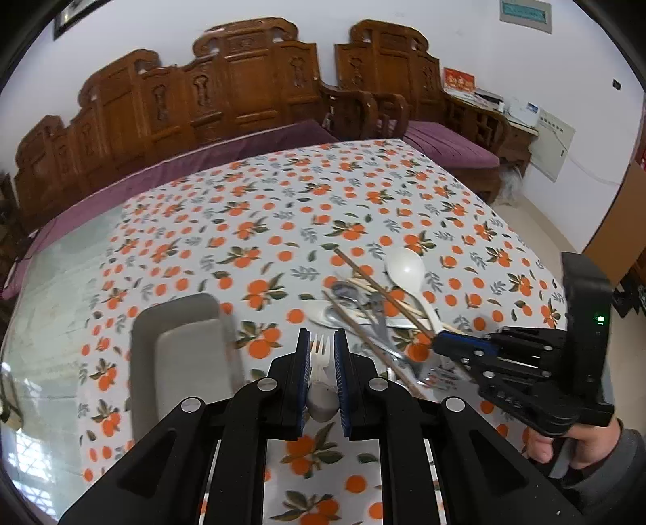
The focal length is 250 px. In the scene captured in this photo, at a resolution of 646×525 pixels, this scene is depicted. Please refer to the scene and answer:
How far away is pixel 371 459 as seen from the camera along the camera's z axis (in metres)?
0.19

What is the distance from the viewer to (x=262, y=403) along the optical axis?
71mm

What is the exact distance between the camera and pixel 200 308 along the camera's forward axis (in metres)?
0.27

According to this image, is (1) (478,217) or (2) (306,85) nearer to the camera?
(1) (478,217)

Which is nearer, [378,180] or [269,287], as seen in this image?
[269,287]

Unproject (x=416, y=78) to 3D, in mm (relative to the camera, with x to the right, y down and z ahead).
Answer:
(560, -1177, 1063)

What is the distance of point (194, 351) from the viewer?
264mm

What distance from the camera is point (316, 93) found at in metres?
1.02

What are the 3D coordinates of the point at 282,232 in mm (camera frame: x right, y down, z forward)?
(-66, -69, 398)

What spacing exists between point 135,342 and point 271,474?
208mm

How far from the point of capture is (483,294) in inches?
12.31

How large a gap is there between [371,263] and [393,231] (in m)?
0.09

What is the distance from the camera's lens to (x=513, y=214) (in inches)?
49.86

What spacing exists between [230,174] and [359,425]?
61.0cm

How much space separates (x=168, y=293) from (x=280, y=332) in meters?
0.19

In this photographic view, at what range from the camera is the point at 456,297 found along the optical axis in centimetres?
31.2

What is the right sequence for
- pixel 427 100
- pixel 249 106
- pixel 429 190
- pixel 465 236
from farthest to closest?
pixel 427 100, pixel 249 106, pixel 429 190, pixel 465 236
